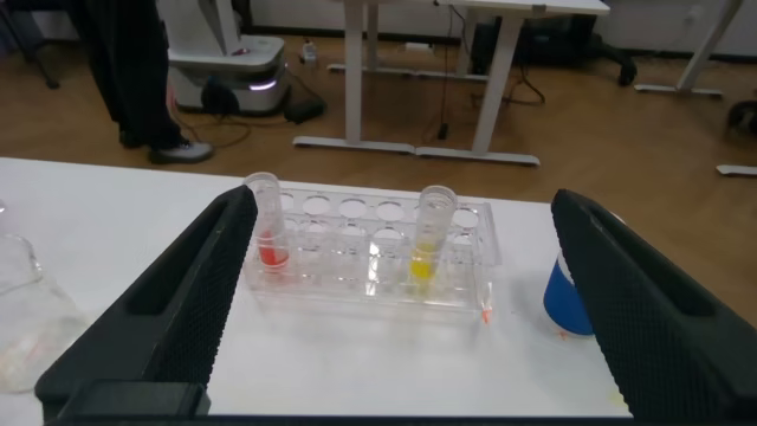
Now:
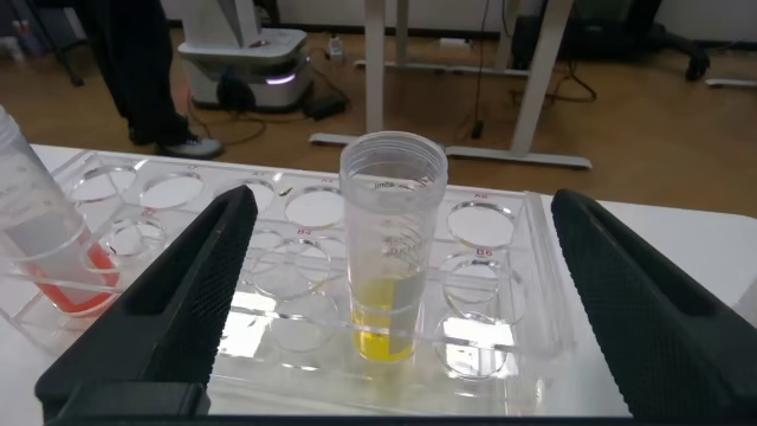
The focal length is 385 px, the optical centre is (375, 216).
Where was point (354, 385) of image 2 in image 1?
[406, 296]
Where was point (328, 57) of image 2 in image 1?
[302, 61]
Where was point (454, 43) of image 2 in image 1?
[419, 47]
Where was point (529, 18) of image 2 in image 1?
[486, 27]
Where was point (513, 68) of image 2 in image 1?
[473, 73]
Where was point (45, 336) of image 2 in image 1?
[242, 282]
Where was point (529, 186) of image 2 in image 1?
[487, 182]
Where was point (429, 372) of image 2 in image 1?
[441, 288]
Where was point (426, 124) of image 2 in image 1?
[397, 127]
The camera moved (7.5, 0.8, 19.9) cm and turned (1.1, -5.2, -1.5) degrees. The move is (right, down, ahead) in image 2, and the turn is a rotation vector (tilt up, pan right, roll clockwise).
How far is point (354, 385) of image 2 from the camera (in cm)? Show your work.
Match in image 1: (406, 296)
Lens distortion: small
Corrected for the turn = (406, 296) rotated by (-1.1, 5.2, 1.5) degrees = (439, 306)
Parallax in x = 439 - 354 = 85 px
Pixels from centre = 439 - 375 = 64 px
Depth = (focal length × move right - pixels from centre × move ahead) / parallax = (385 × 7.5 - 64 × 19.9) / 85 = (2887.5 - 1273.6) / 85 = 1613.9 / 85 = 19.0 cm
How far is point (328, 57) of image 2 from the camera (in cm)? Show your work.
Match in image 1: (302, 61)
Lens distortion: small
Corrected for the turn = (302, 61) rotated by (-1.1, 5.2, 1.5) degrees = (342, 70)
Parallax in x = 342 - 328 = 14 px
Pixels from centre = 342 - 375 = -33 px
Depth = (focal length × move right - pixels from centre × move ahead) / parallax = (385 × 7.5 - (-33) × 19.9) / 14 = (2887.5 - (-656.7)) / 14 = 3544.2 / 14 = 253.2 cm
